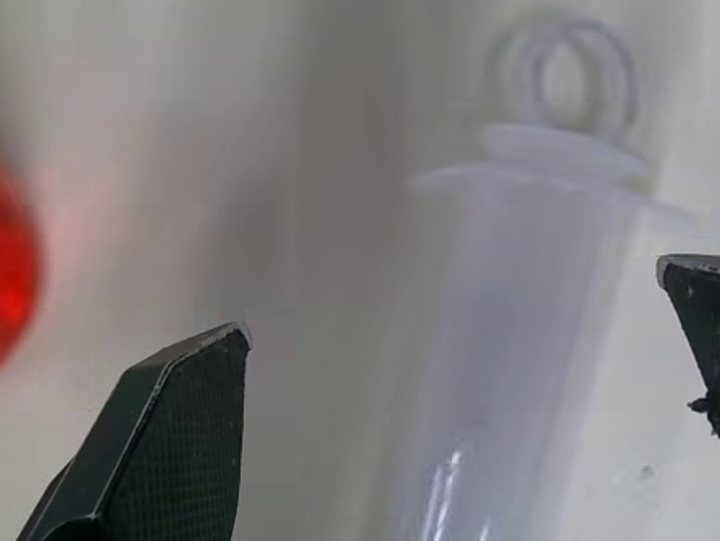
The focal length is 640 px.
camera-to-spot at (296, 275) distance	153 millimetres
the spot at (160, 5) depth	162 millimetres
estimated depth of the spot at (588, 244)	137 millimetres
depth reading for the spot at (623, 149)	139 millimetres
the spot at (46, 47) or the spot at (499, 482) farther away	the spot at (46, 47)
